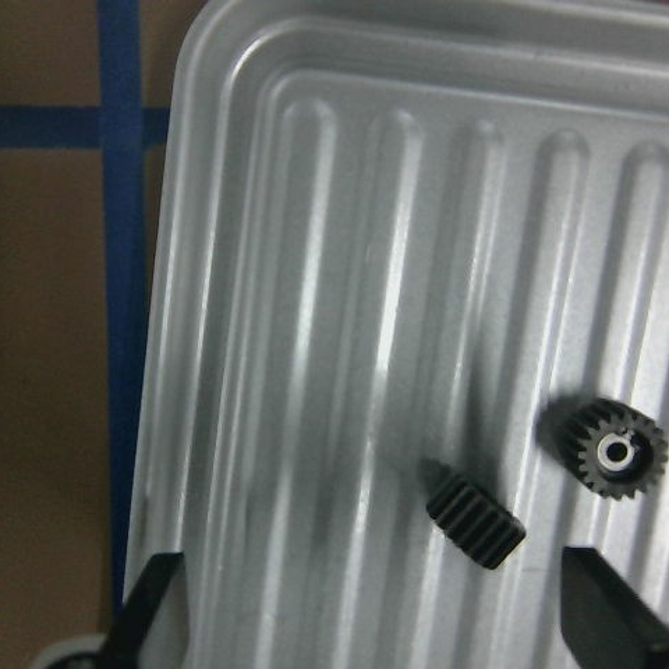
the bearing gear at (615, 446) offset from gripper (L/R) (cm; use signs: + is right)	+5.8
